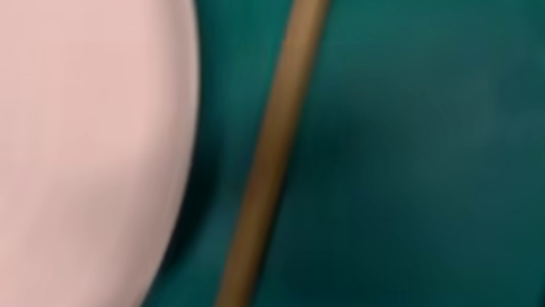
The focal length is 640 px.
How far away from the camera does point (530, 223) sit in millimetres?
138

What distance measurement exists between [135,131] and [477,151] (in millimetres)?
73

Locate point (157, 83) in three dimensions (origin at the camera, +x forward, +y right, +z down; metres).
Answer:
(0.131, -0.024, -0.015)

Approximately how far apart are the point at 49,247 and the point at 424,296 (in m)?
0.083

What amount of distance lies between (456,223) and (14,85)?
0.104m

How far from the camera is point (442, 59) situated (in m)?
0.141

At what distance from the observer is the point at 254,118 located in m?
0.143

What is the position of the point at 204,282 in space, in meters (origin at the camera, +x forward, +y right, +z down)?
(0.143, -0.016, 0.029)

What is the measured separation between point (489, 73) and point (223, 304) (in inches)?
2.98

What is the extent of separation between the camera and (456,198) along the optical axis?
13.9 cm

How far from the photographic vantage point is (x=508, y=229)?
0.138 metres

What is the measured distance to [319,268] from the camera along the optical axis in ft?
0.464

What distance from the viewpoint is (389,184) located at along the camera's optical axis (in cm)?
14.1

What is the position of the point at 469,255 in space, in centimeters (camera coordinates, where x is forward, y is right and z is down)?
(13.9, 4.1, 2.1)

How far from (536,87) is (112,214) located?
9.4 cm

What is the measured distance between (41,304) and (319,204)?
6.5 cm

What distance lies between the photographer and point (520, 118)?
0.139 metres

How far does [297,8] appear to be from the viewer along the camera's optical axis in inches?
5.28
